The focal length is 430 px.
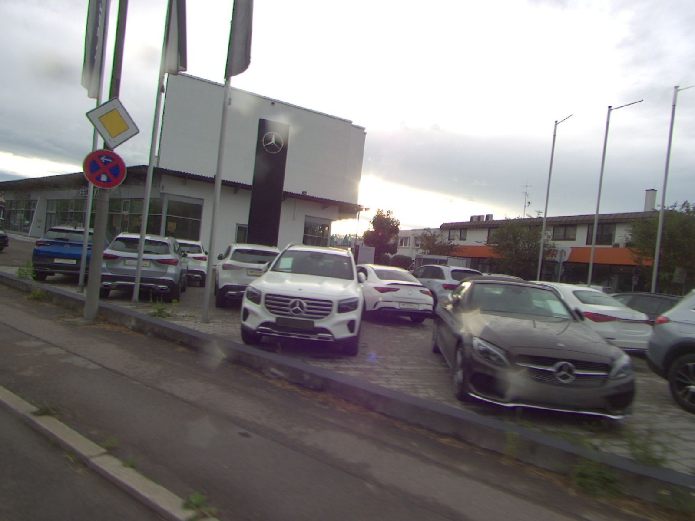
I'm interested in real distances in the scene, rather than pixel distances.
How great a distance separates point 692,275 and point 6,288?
30.0m

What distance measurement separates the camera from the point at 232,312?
10065mm

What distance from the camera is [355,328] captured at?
6183mm

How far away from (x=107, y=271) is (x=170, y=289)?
1.37 meters

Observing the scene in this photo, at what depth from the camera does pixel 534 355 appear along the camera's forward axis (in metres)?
4.12

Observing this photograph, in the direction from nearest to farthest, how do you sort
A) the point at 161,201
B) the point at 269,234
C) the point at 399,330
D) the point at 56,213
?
the point at 399,330 < the point at 269,234 < the point at 161,201 < the point at 56,213

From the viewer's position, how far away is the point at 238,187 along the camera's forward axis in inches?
1083

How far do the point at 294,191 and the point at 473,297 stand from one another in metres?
24.9

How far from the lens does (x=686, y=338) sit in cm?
528

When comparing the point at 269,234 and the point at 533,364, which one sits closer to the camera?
the point at 533,364

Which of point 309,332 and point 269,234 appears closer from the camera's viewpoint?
point 309,332

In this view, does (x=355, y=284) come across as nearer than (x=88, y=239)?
Yes

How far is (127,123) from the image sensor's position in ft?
23.6

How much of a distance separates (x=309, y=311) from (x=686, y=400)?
16.4ft

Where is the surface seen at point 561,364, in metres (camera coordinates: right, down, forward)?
(2.10, 0.98, 4.08)

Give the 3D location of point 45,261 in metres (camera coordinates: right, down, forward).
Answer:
(-8.36, 0.02, 12.36)

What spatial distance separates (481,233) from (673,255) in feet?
80.1

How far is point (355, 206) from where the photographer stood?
30770mm

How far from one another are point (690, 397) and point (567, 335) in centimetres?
231

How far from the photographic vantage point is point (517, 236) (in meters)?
35.4

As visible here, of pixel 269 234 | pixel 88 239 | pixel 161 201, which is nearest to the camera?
pixel 88 239

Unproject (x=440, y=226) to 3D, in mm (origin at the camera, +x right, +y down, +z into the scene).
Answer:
(11701, -4057, 53278)

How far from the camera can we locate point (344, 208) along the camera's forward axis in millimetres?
31129
